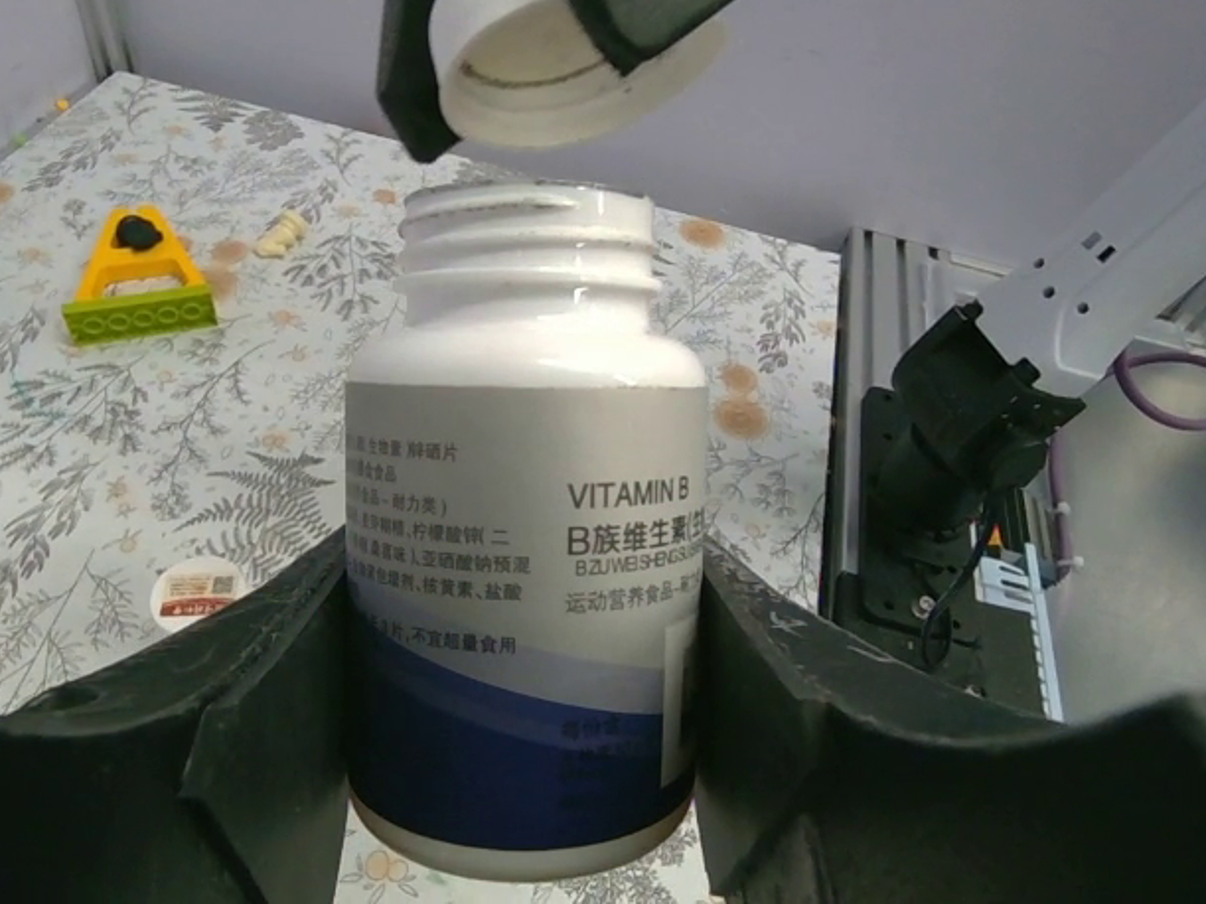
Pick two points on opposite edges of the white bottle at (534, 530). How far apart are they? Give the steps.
Physical size ≈ 4.6 cm
Opposite edges: (348, 530), (703, 530)
Size in pixels = 703 − 348 = 355 px
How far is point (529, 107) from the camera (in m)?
0.113
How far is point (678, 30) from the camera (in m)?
0.096
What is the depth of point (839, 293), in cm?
73.8
